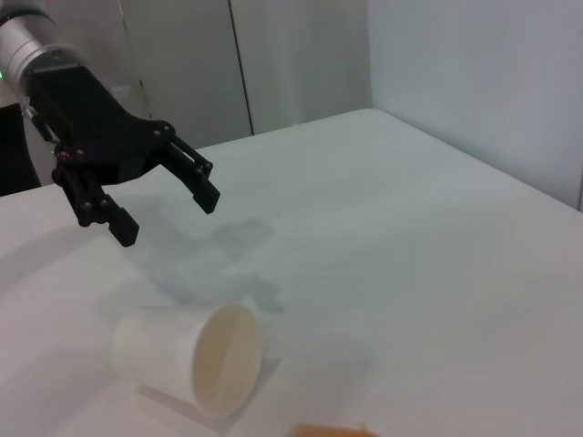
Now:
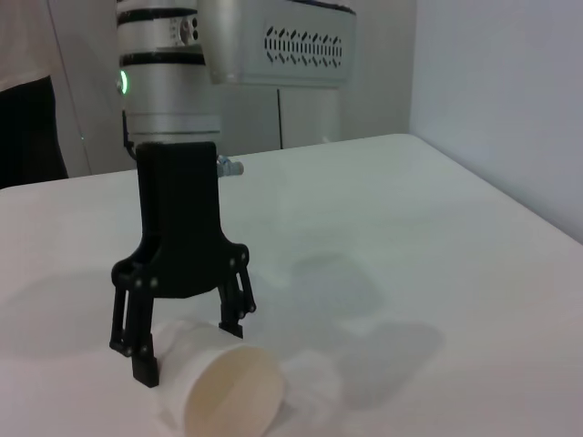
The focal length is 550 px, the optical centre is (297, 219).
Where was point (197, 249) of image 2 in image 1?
moved
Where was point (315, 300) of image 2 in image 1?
[294, 275]
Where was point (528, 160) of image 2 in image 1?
[485, 120]
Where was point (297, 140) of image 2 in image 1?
[266, 126]
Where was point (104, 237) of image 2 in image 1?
[82, 237]
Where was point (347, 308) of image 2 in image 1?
[324, 278]
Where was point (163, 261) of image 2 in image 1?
moved
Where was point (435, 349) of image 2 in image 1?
[410, 306]
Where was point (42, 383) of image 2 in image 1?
[37, 381]
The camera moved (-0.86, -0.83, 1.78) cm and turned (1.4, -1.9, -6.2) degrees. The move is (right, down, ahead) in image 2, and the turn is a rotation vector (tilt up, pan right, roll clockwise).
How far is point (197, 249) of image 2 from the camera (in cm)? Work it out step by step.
Same point in image 1: it moved, so can't triangulate
Estimated depth ≈ 31.5 cm
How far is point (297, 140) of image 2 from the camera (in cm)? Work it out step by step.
Same point in image 1: (266, 126)
Lens distortion: small
Without the rotation = (266, 126) rotated by (-1.4, 1.9, 6.2) degrees = (294, 138)
Shift in x = 294 - 297 = -3 px, too small to triangulate
Estimated depth ≈ 182.4 cm
